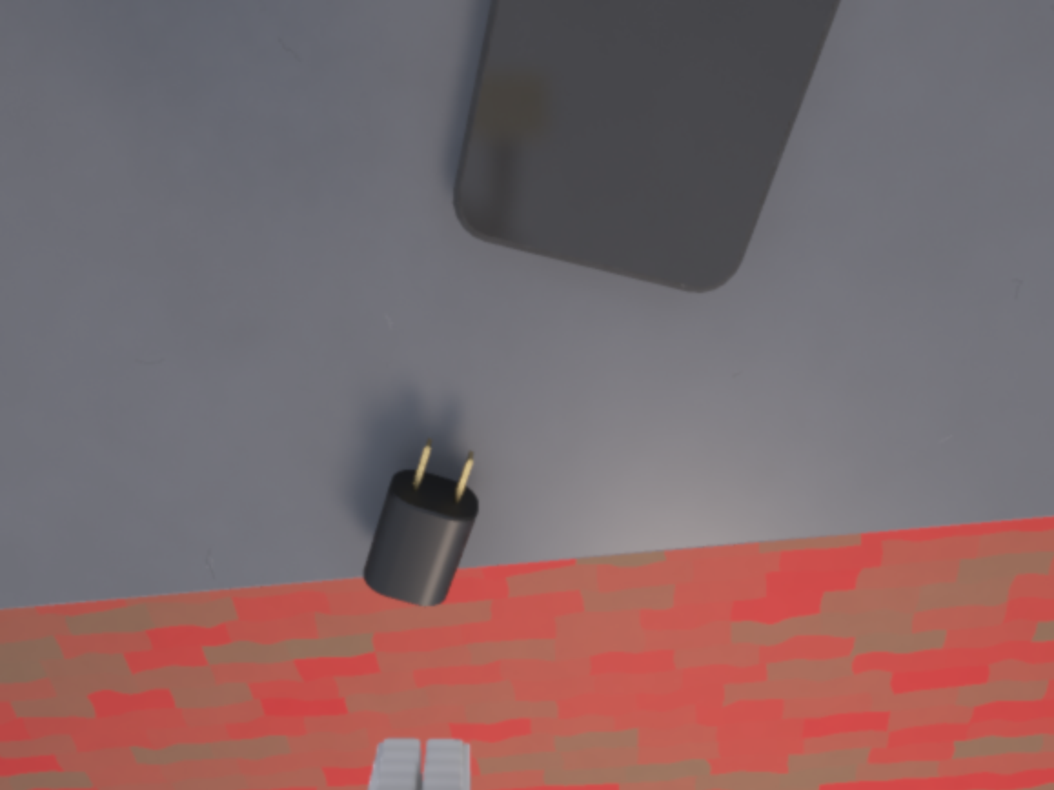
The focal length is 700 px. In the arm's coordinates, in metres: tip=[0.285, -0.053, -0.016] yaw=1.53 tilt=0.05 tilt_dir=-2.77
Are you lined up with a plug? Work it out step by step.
Plug: pixel (421, 534)
Spot straight below the gripper: (456, 532)
Error right in the picture ≈ -0.010 m
Error up in the picture ≈ 0.000 m
Picture right, in the arm's axes = (cos(yaw), sin(yaw)) = (cos(1.53), sin(1.53)) = (0.041, 0.999)
Picture up, in the arm's axes = (-sin(yaw), cos(yaw)) = (-0.999, 0.041)
Move = error right · picture right + error up · picture up = -0.010 · (0.041, 0.999) + 0.000 · (-0.999, 0.041) = (0.000, -0.010) m
Goal = tip + move = (0.285, -0.053) + (0.000, -0.010) = (0.285, -0.063) m
Distance to move = √(0.000² + (-0.010)²) = 0.010 m
Lined up (within 0.02 m)? 0.010 < 0.02, so yes
